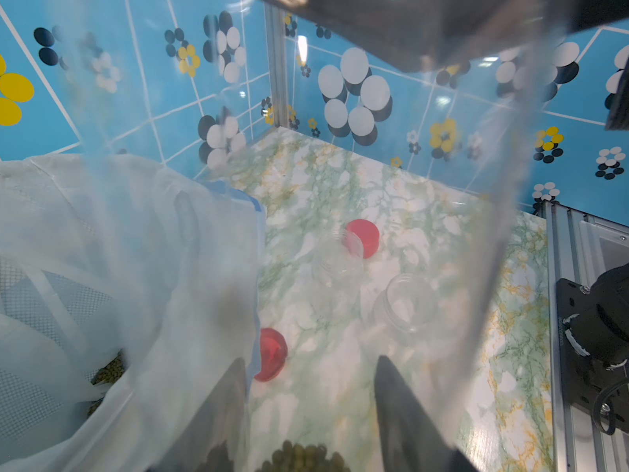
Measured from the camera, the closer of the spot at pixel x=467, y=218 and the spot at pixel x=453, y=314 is the spot at pixel x=453, y=314.
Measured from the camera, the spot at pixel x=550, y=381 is 383mm away.
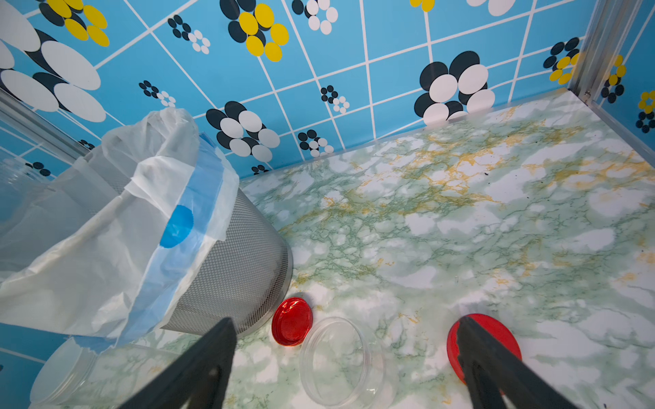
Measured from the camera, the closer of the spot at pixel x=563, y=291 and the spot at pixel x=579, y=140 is the spot at pixel x=563, y=291.
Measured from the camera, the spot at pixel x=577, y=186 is 332mm away.
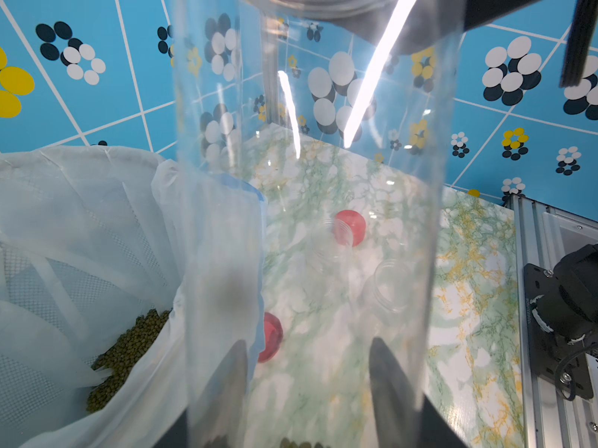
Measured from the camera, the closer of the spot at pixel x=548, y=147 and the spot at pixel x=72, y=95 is the spot at pixel x=72, y=95.
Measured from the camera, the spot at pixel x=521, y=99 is 496mm away.
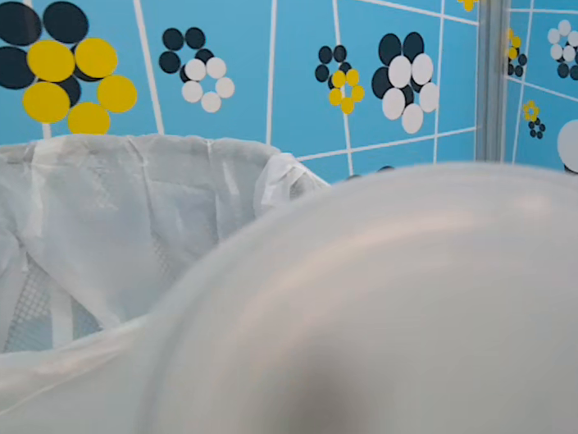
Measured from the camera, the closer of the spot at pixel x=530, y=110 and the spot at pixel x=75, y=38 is the spot at pixel x=75, y=38.
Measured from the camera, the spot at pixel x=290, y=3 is 658mm away.
